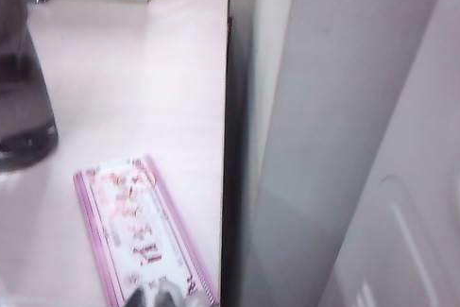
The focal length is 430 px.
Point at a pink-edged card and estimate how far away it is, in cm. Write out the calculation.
Location: (143, 246)
Endpoints: (95, 252), (184, 226)
Size in the image = sqrt((184 - 95)^2 + (252 - 226)^2) = 93 px
Real size ≈ 6.0 cm
Depth = focal length * real size / size in the image = 430 * 6.0 / 93 = 27.7 cm
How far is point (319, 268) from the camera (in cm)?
41.0
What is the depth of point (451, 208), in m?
0.193
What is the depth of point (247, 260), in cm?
42.4
